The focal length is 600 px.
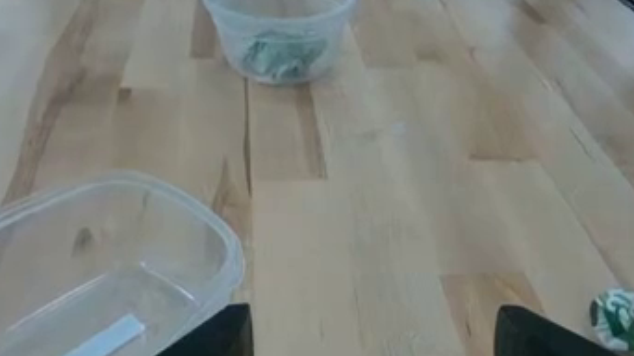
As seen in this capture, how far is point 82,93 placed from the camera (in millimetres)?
407

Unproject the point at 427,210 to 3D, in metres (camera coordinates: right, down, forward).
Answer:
(0.059, 0.018, 0.320)

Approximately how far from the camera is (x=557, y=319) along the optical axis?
10.27 inches

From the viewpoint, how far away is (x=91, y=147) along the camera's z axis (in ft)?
1.17

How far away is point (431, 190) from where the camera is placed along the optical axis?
1.100ft

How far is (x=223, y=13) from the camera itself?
0.40 metres

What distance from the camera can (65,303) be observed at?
259mm

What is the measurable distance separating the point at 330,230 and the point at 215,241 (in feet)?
0.19

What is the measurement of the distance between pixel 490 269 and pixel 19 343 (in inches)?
8.33

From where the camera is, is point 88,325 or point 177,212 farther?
point 177,212

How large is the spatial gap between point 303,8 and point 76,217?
0.28m

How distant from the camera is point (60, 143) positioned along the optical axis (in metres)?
0.36

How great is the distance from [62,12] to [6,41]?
6.5cm

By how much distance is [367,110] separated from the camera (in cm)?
40.1

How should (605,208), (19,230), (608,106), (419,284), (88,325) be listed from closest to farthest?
(88,325), (419,284), (19,230), (605,208), (608,106)

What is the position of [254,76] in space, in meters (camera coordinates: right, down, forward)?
(-0.043, -0.070, 0.427)

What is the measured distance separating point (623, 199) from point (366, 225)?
5.88 inches

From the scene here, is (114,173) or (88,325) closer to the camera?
(88,325)

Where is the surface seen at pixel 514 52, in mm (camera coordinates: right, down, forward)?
(156, -98, 482)

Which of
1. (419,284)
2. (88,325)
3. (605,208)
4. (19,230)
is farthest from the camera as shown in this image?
(605,208)

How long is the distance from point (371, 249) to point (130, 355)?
122 millimetres

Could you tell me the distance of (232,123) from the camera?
1.254 feet

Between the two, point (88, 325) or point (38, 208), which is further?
point (38, 208)
